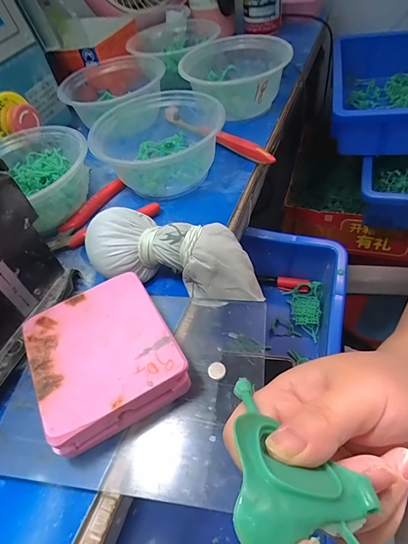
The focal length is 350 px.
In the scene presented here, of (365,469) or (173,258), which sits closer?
(365,469)

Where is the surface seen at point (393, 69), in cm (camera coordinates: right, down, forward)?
(34.2, -36.6, 62.5)

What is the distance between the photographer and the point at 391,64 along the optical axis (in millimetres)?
613

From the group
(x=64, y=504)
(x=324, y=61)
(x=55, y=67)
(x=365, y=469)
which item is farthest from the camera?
(x=324, y=61)

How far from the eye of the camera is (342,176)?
0.707m

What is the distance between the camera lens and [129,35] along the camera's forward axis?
52.1 centimetres

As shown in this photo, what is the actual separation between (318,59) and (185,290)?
2.071 ft

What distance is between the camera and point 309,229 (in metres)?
0.624

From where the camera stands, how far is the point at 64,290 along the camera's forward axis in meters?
0.284

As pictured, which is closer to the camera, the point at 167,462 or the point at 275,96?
the point at 167,462

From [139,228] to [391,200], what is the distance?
383mm

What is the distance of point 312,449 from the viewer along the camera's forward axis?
0.133 metres

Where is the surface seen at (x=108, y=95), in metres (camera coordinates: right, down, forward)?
(-0.130, -0.240, 0.470)

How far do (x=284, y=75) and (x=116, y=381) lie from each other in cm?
50.4

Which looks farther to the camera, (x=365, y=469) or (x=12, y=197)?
(x=12, y=197)

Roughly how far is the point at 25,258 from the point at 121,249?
0.070 meters

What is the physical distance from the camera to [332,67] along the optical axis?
665 mm

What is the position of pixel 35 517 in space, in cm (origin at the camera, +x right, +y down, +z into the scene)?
(-9.7, 14.2, 20.0)

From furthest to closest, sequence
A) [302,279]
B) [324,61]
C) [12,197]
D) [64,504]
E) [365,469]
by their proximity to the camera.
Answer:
[324,61]
[302,279]
[12,197]
[64,504]
[365,469]

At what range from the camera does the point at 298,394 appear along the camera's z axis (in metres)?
0.167

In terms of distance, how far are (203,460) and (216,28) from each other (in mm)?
540

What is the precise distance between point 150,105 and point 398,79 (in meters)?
0.516

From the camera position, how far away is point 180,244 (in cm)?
25.9
